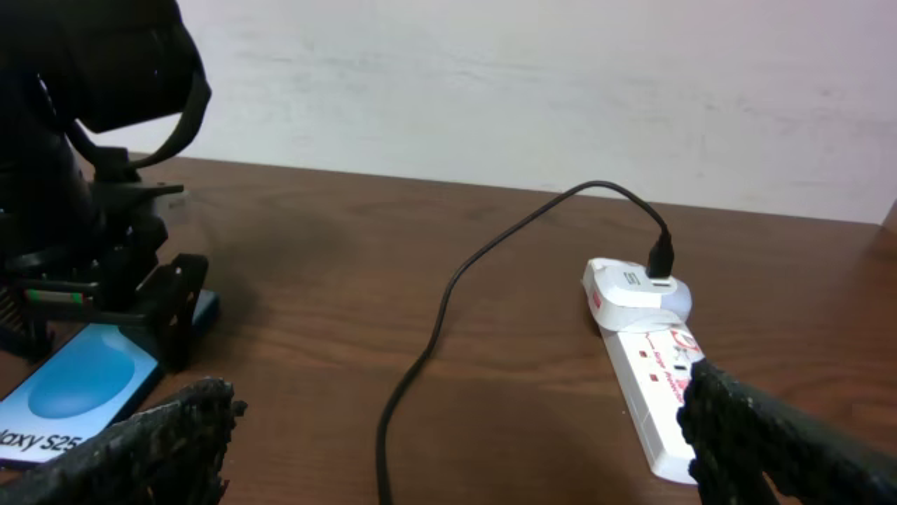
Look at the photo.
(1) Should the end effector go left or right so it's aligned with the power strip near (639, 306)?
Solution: right
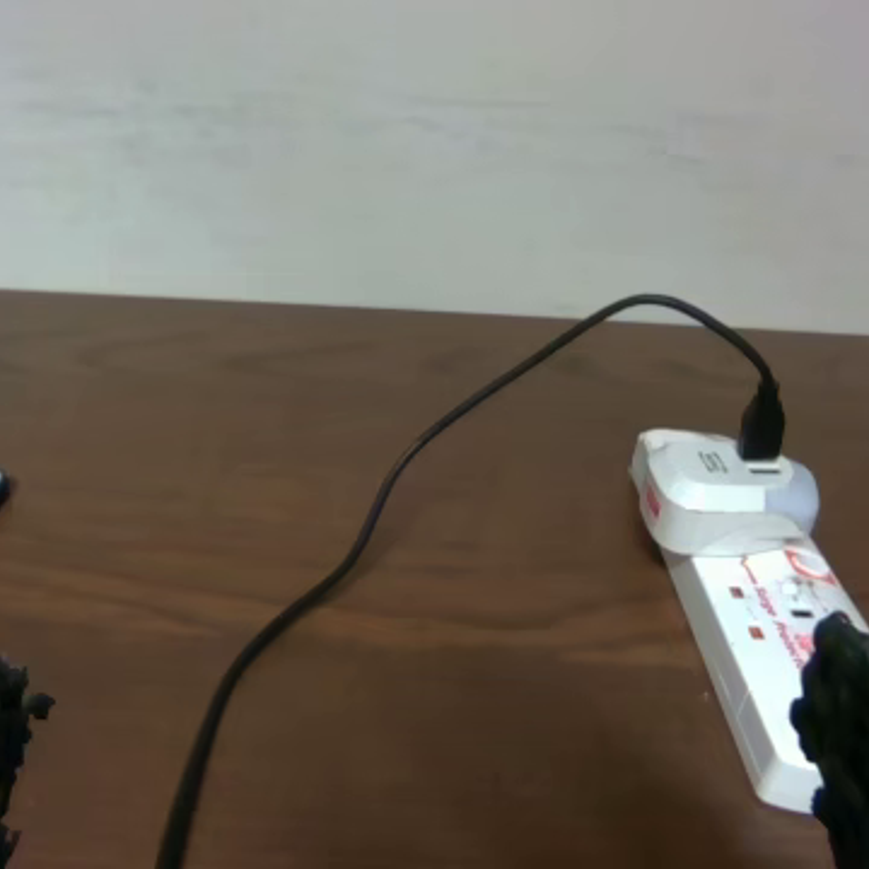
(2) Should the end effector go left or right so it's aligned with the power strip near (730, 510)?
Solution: right
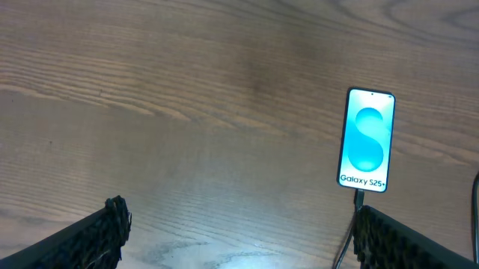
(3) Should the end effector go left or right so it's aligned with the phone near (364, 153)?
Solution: right
